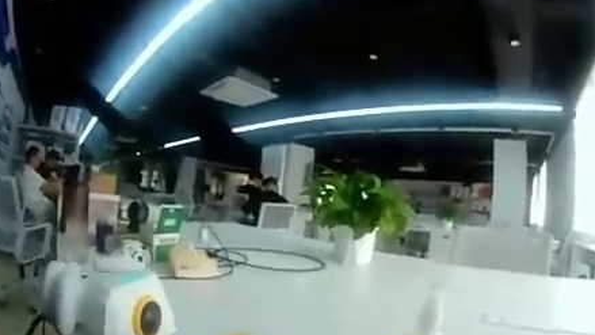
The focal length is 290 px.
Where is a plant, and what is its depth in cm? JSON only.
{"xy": [357, 201], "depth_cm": 88.0}
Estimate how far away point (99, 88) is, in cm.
321.8
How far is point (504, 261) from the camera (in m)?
1.045
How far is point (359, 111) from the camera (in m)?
4.053
